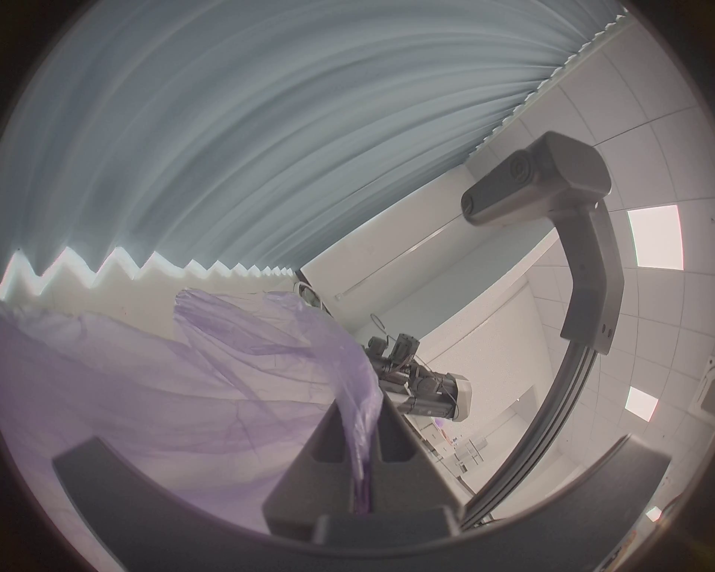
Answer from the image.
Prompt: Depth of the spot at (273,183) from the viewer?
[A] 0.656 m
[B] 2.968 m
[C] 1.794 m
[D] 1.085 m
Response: A

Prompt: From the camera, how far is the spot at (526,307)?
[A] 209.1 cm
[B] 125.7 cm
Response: A

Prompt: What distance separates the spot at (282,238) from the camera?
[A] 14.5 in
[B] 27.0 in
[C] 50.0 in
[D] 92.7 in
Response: C

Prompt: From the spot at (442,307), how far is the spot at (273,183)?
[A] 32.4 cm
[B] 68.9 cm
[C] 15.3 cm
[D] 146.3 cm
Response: D

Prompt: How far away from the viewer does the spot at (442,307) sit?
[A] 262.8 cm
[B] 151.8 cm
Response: B

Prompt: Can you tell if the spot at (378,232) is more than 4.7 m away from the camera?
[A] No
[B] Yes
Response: A

